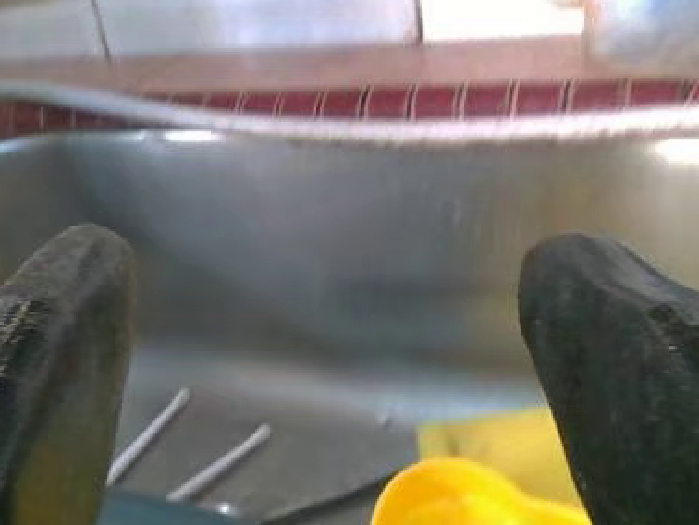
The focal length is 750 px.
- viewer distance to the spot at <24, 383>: 6.4 centimetres
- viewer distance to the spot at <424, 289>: 31.7 centimetres
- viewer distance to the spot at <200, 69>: 36.8 centimetres
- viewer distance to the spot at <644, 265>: 9.3 centimetres
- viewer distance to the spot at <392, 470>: 33.0 centimetres
